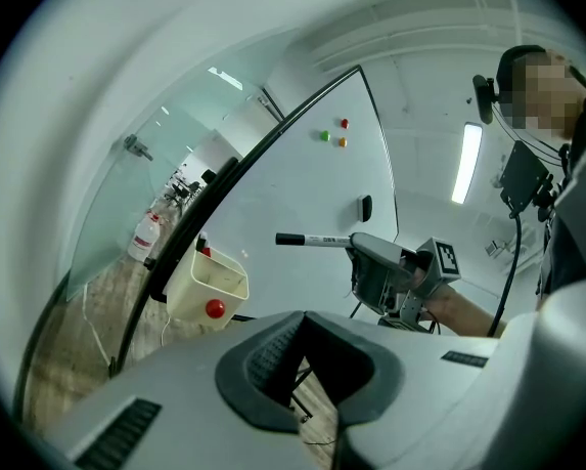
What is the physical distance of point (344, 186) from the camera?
487 mm

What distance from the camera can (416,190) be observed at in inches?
106.68

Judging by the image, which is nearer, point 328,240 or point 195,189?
point 328,240

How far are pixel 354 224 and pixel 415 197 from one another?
11.301ft

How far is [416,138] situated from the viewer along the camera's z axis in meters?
1.841

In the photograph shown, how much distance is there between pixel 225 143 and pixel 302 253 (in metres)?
3.441

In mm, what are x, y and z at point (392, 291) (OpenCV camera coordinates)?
(157, 90, 211)

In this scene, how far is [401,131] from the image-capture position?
1.937m

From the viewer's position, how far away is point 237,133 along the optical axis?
277.9cm

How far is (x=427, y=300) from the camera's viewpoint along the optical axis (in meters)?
0.171

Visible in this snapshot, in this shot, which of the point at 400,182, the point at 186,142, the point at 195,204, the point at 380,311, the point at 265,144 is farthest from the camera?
the point at 400,182

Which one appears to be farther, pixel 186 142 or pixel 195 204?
pixel 186 142

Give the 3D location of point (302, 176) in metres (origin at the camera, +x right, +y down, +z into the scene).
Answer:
(0.022, -0.148, 0.375)

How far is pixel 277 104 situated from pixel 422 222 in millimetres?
3386

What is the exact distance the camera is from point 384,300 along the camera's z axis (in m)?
0.212

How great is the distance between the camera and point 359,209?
0.581 metres

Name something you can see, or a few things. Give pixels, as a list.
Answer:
- tray (207,282)

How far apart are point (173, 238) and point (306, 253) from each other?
356mm
